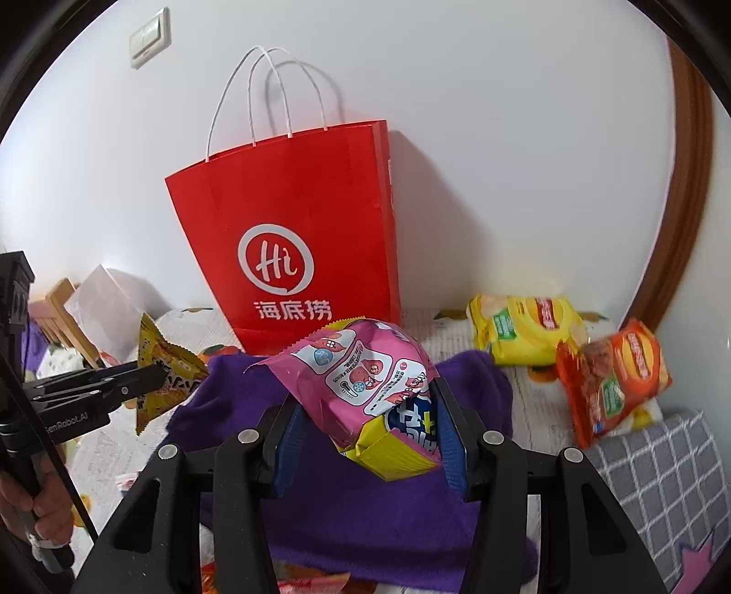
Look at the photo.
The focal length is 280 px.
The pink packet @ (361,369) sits 11.0 cm from the camera.
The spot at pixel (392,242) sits 30.3 cm from the camera.
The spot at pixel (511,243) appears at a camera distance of 34.6 cm.
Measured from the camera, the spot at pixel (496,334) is 30.2 cm away.
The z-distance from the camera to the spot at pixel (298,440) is 8.7 cm.
